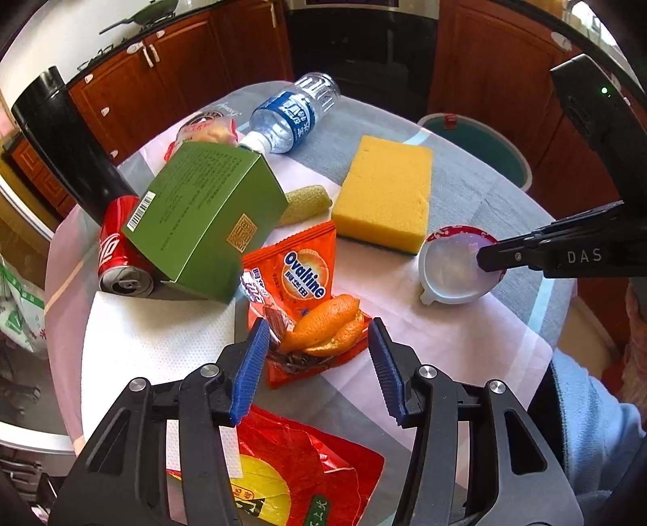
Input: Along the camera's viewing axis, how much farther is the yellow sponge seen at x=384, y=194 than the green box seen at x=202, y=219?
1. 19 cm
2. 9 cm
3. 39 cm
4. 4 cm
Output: 4
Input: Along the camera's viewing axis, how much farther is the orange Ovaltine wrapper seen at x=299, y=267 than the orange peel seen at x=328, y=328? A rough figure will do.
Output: 3 cm.
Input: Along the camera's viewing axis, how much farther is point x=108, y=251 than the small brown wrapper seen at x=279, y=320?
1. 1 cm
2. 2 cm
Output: 2
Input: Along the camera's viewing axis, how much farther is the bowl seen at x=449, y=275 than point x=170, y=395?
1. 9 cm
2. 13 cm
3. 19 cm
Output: 1
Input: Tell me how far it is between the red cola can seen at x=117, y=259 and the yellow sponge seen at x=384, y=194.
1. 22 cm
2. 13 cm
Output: 1
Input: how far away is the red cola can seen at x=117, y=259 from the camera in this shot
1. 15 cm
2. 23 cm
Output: 1
